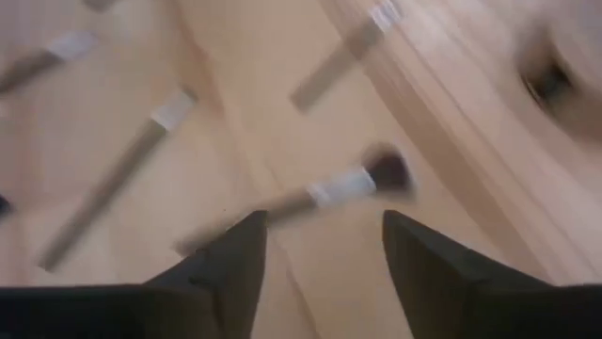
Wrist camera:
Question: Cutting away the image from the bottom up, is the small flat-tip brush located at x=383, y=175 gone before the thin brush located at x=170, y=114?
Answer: Yes.

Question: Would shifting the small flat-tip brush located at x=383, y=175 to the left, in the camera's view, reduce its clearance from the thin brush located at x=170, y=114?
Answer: Yes.

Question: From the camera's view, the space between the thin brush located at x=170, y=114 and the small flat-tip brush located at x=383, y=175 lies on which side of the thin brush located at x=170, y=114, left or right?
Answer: Right.

